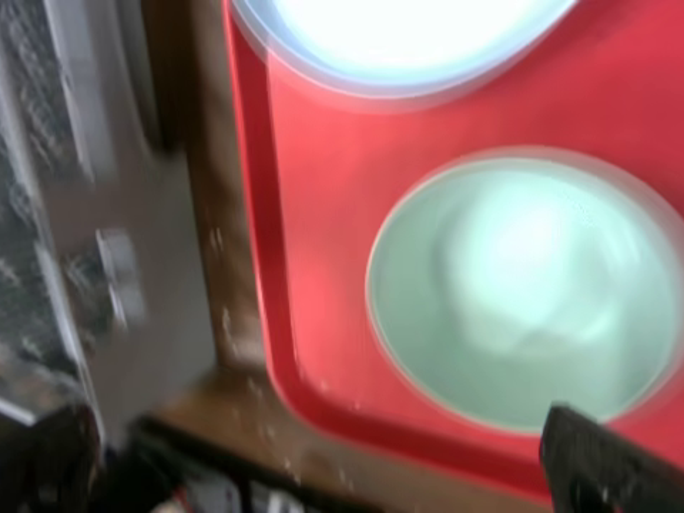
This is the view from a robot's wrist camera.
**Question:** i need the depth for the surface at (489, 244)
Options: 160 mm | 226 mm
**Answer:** 226 mm

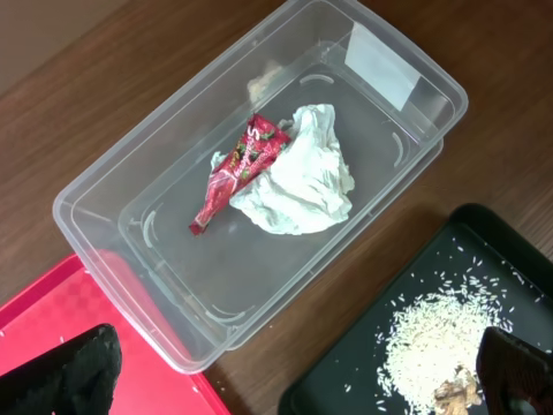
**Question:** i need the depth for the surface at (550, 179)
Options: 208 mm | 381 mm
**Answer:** 381 mm

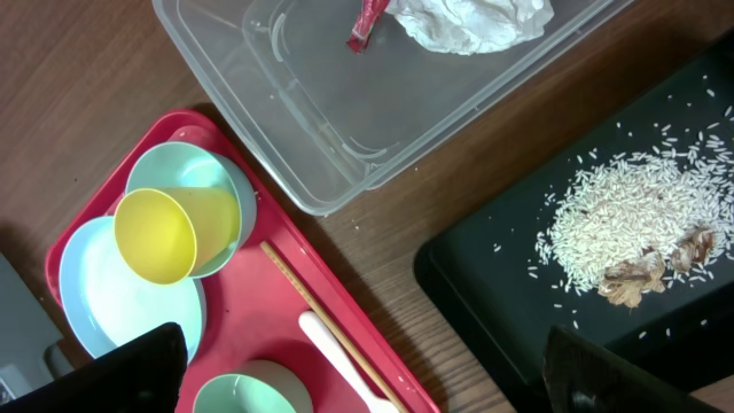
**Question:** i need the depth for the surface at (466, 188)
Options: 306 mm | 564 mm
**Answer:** 306 mm

